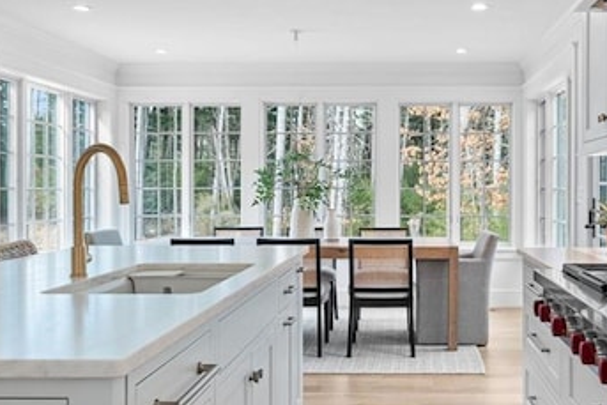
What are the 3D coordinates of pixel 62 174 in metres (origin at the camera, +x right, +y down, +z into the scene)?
(-2.18, -0.26, 6.67)

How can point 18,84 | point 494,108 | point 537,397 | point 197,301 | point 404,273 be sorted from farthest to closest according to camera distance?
point 494,108 → point 18,84 → point 404,273 → point 537,397 → point 197,301

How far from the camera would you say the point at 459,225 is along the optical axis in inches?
278

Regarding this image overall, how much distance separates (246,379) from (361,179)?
5.18 m

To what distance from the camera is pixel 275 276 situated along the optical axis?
2566 mm

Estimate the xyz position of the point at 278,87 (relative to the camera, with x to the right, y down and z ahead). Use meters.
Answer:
(-0.24, -1.20, 7.24)

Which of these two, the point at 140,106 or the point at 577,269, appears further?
the point at 140,106

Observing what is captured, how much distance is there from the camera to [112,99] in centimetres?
742

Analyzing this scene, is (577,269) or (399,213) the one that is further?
(399,213)

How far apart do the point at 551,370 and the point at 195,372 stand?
1.47 metres

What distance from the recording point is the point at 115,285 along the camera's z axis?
241 cm

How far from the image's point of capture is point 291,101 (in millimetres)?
7234

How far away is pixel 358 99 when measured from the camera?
23.4ft

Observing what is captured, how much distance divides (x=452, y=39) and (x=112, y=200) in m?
3.85

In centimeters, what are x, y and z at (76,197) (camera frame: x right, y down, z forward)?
(-71, -2, 229)

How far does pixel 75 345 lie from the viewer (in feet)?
4.10

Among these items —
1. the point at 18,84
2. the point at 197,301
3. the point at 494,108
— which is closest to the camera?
the point at 197,301

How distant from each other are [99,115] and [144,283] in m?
5.21

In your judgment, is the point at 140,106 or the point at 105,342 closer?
the point at 105,342

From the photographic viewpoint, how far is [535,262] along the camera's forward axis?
2719mm

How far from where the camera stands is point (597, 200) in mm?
4349

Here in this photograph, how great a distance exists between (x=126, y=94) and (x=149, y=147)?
1.96 feet

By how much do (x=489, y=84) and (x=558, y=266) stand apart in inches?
187
